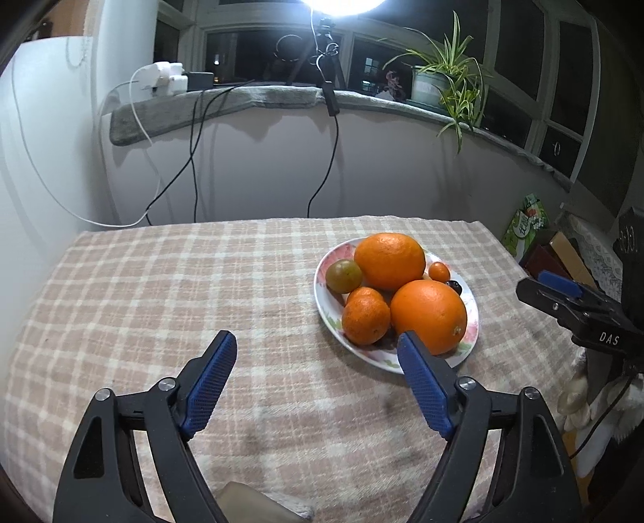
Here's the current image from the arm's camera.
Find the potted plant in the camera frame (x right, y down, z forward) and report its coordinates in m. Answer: (0.281, -0.430, 0.397)
